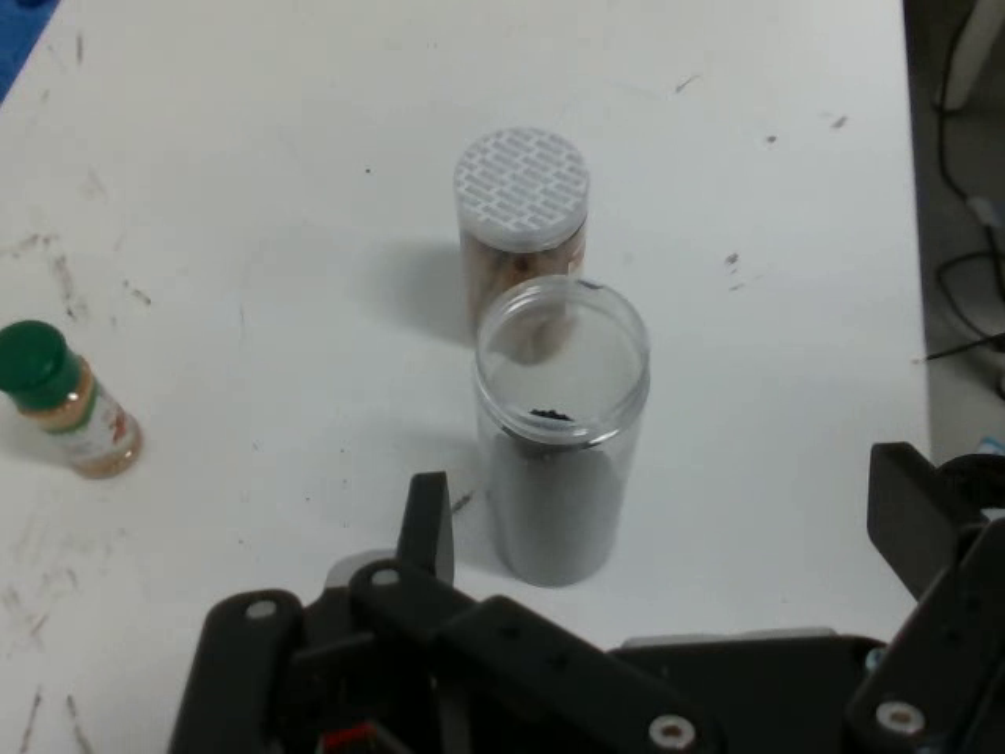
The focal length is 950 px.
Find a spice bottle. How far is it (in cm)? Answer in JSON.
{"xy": [51, 384], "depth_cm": 42.6}
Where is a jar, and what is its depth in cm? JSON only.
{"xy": [559, 404], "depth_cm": 32.0}
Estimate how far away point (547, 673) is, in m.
0.10
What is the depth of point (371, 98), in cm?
63.1
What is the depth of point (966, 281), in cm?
121.9
